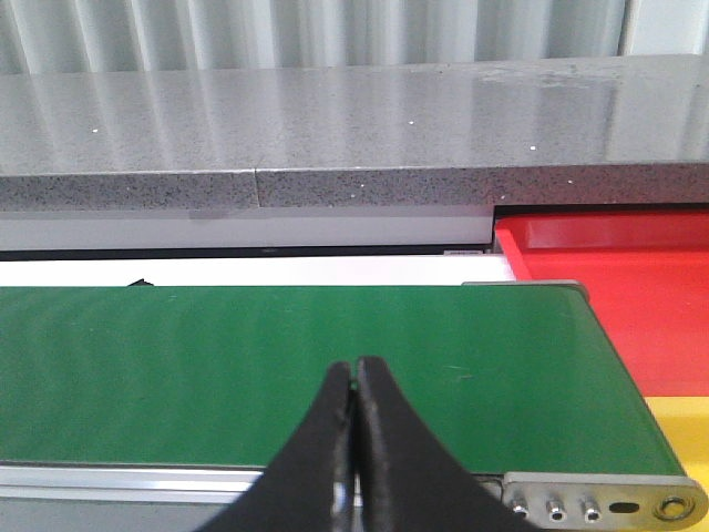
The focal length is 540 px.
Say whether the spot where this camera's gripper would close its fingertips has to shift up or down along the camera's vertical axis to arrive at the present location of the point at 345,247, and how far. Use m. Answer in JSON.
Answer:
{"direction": "up", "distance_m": 0.037}

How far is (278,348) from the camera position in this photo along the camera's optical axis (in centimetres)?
30.6

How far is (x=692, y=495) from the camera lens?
218 millimetres

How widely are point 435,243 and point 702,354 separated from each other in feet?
0.796

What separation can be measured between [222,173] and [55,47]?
672 millimetres

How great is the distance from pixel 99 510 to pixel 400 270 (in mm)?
332

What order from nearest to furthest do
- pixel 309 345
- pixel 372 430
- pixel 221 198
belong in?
1. pixel 372 430
2. pixel 309 345
3. pixel 221 198

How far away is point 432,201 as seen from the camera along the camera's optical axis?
0.509 meters

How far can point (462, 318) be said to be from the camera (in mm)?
324

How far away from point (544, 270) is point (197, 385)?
343mm

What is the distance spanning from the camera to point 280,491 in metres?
0.068

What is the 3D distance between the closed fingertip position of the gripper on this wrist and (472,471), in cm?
13.4

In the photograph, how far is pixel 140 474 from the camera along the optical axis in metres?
0.239

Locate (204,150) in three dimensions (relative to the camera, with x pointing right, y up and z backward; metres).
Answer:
(-0.155, 0.108, -0.577)

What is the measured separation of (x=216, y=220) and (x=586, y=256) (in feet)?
1.187

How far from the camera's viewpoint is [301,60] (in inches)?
37.83

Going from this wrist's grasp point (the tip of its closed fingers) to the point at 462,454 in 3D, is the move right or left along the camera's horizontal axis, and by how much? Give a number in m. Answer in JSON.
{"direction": "right", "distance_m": 0.045}

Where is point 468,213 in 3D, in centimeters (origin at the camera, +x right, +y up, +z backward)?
(11.3, 3.8, -52.7)

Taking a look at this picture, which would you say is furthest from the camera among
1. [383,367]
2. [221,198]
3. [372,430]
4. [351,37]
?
[351,37]

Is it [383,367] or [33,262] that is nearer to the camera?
[383,367]

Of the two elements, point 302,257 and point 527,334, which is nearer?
point 527,334

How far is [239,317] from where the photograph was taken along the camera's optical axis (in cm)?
33.5

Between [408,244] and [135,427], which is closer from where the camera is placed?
[135,427]

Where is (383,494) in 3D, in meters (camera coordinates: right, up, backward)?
(0.004, -0.030, -0.068)

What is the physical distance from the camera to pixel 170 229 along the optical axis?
0.555 meters

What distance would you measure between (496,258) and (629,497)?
32.7 cm

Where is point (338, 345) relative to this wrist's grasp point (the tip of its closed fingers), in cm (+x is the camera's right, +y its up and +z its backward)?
(-1.0, -2.0, -19.0)
